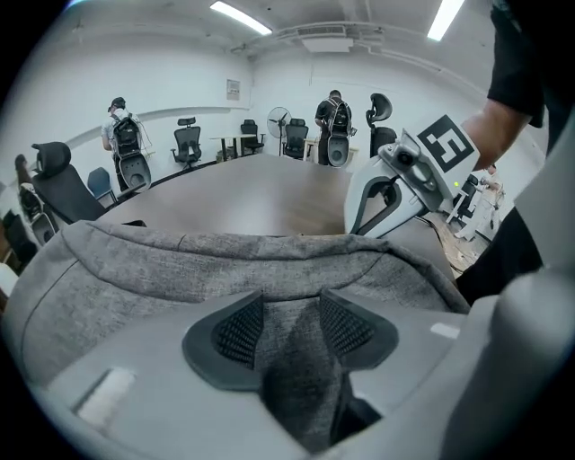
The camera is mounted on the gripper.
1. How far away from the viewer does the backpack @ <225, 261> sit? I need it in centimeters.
Approx. 11.4 centimeters
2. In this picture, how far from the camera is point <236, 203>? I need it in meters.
Approx. 0.279 meters
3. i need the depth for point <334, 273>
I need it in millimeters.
Approx. 122 millimeters
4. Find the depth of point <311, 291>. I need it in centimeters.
Approx. 11.1 centimeters
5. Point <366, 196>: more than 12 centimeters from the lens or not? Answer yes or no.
Yes
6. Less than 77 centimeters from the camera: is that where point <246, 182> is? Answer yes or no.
Yes
